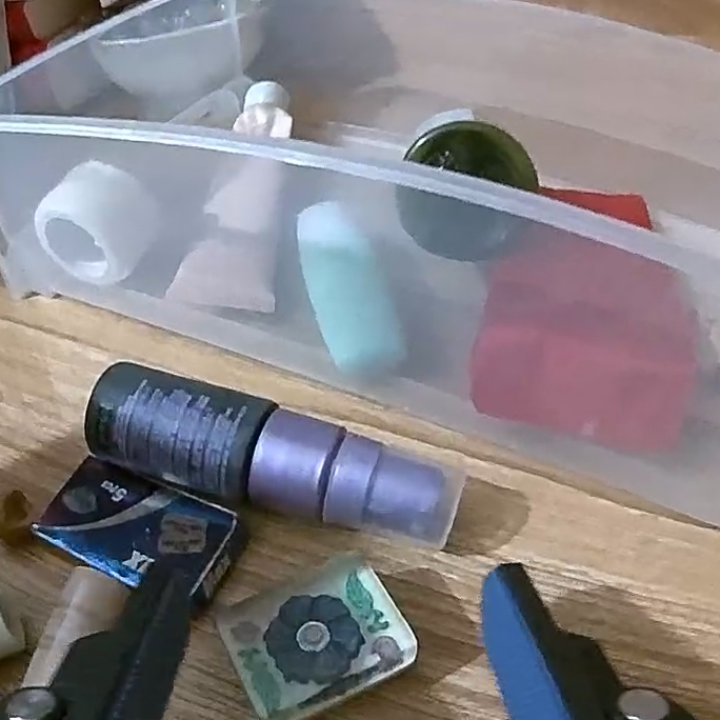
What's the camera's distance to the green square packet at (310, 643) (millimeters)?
122 mm

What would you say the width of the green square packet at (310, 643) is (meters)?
0.034 m

